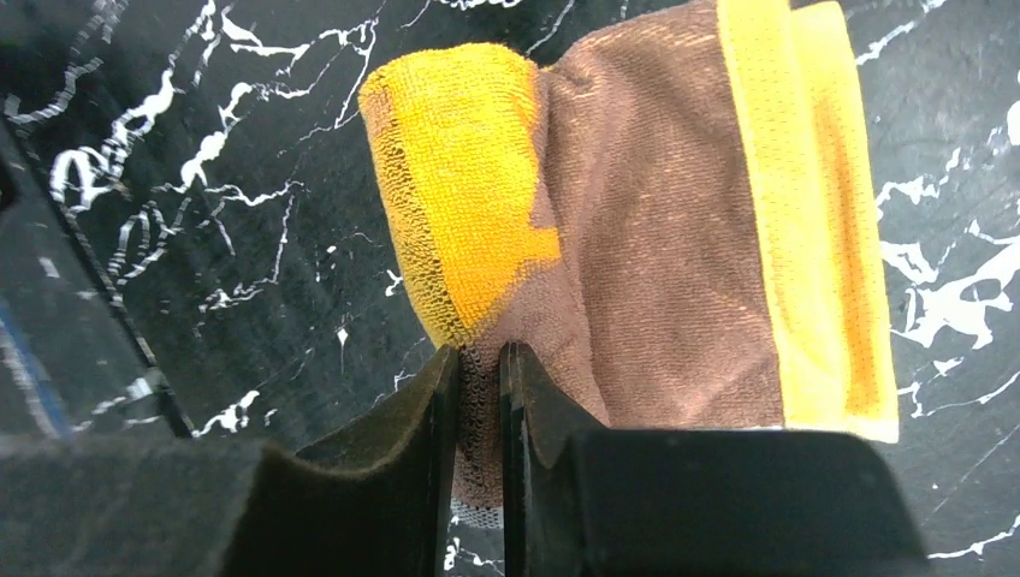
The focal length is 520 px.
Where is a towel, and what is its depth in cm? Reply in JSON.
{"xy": [624, 189], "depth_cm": 15.4}
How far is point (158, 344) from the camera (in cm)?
23.8
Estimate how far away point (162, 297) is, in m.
0.23
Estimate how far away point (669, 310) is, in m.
0.15
